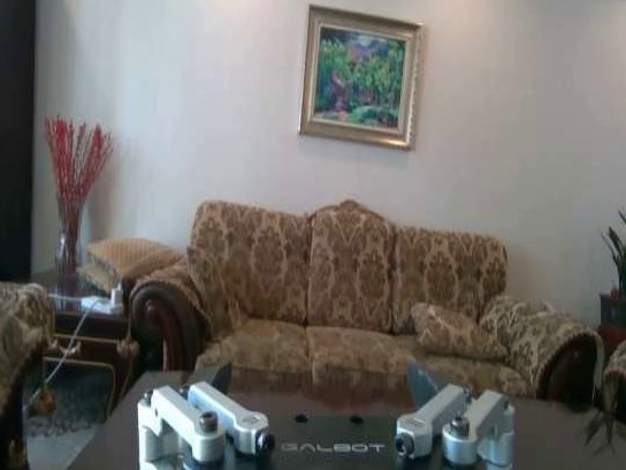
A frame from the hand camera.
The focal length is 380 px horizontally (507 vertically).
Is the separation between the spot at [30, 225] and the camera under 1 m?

nope

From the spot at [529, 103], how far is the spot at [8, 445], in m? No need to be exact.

3.30 m

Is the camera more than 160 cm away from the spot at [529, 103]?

yep

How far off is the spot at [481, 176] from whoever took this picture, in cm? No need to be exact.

280 cm

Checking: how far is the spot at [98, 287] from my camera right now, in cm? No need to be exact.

214 cm

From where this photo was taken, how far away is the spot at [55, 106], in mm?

2538 mm

